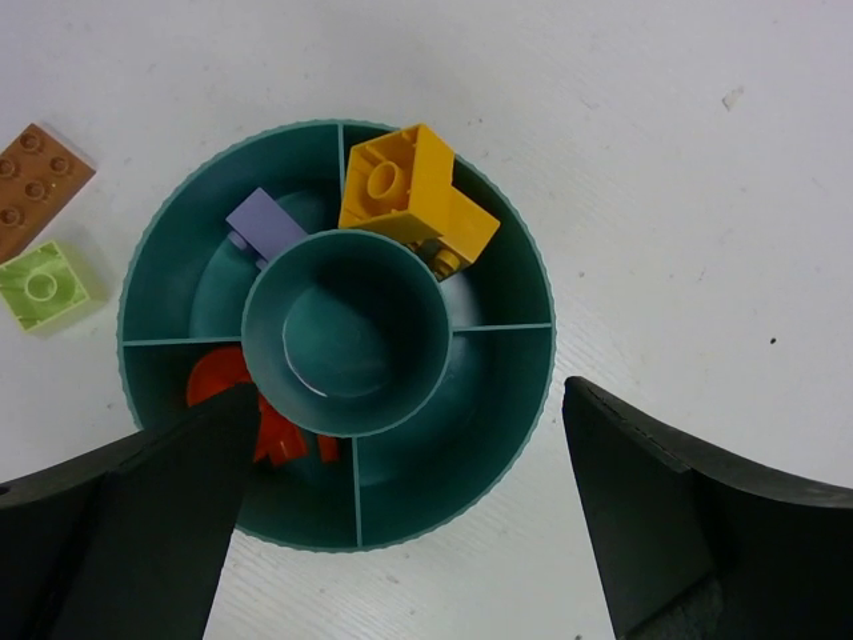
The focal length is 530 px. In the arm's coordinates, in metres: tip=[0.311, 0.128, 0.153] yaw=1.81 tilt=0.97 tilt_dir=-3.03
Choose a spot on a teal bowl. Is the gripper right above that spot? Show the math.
Teal bowl: pixel (348, 346)
Spot straight below the gripper: (382, 383)
Offset right in the picture ≈ -0.016 m
Offset up in the picture ≈ 0.017 m
Picture right, in the arm's axes = (cos(yaw), sin(yaw)) = (cos(1.81), sin(1.81)) = (-0.237, 0.972)
Picture up, in the arm's axes = (-sin(yaw), cos(yaw)) = (-0.972, -0.237)
Move = offset right × picture right + offset up × picture up = -0.016 × (-0.237, 0.972) + 0.017 × (-0.972, -0.237) = (-0.013, -0.020) m
New position = tip + move = (0.311, 0.128) + (-0.013, -0.020) = (0.298, 0.108) m
Distance to move = √((-0.013)² + (-0.020)²) = 0.024 m
Lined up (within 0.02 m)? 0.024 ≥ 0.02, so no
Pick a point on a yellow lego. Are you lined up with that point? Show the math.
Yellow lego: pixel (397, 190)
Spot straight below the gripper: (382, 383)
Offset right in the picture ≈ -0.002 m
Offset up in the picture ≈ 0.063 m
Picture right, in the arm's axes = (cos(yaw), sin(yaw)) = (cos(1.81), sin(1.81)) = (-0.237, 0.972)
Picture up, in the arm's axes = (-sin(yaw), cos(yaw)) = (-0.972, -0.237)
Move = offset right × picture right + offset up × picture up = -0.002 × (-0.237, 0.972) + 0.063 × (-0.972, -0.237) = (-0.061, -0.017) m
New position = tip + move = (0.311, 0.128) + (-0.061, -0.017) = (0.250, 0.111) m
Distance to move = √((-0.061)² + (-0.017)²) = 0.063 m
Lined up (within 0.02 m)? 0.063 ≥ 0.02, so no
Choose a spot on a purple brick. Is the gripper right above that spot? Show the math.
Purple brick: pixel (261, 226)
Spot straight below the gripper: (382, 383)
Offset right in the picture ≈ -0.051 m
Offset up in the picture ≈ 0.064 m
Picture right, in the arm's axes = (cos(yaw), sin(yaw)) = (cos(1.81), sin(1.81)) = (-0.237, 0.972)
Picture up, in the arm's axes = (-sin(yaw), cos(yaw)) = (-0.972, -0.237)
Move = offset right × picture right + offset up × picture up = -0.051 × (-0.237, 0.972) + 0.064 × (-0.972, -0.237) = (-0.050, -0.065) m
New position = tip + move = (0.311, 0.128) + (-0.050, -0.065) = (0.261, 0.063) m
Distance to move = √((-0.050)² + (-0.065)²) = 0.082 m
Lined up (within 0.02 m)? 0.082 ≥ 0.02, so no
